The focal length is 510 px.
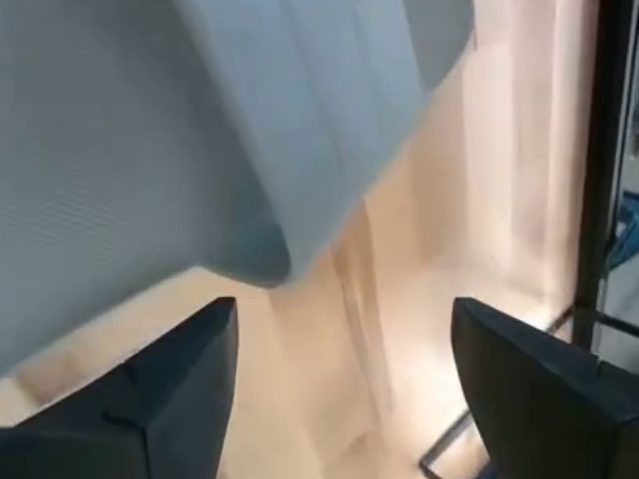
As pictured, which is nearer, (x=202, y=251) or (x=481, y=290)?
(x=202, y=251)

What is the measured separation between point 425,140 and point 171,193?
0.139 m

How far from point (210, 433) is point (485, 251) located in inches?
10.65

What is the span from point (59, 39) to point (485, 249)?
0.268m

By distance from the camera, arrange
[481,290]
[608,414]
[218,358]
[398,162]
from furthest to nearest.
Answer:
[481,290]
[398,162]
[218,358]
[608,414]

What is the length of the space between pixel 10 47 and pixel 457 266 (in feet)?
0.840

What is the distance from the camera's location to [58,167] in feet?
0.428

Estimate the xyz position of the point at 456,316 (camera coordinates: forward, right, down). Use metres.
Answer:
(0.105, 0.028, 0.016)

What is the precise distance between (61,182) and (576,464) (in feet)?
0.424

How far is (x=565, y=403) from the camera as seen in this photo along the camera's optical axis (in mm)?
68

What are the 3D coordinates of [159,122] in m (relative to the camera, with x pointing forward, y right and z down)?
(0.147, -0.047, -0.035)

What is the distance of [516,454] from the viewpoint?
0.082m

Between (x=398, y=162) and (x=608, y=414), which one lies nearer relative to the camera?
(x=608, y=414)

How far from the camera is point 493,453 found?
90mm

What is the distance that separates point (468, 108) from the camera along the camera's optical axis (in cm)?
26.4

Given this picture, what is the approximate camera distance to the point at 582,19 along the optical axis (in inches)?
12.26

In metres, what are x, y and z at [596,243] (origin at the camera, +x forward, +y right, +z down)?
(0.415, 0.226, 0.003)

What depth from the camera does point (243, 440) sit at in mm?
236

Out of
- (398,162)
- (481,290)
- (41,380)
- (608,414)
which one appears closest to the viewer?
(608,414)

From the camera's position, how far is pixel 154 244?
160 mm

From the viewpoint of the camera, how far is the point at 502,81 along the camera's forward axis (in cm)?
27.6

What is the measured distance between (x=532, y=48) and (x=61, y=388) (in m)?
0.286

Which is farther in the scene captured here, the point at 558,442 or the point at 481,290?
the point at 481,290
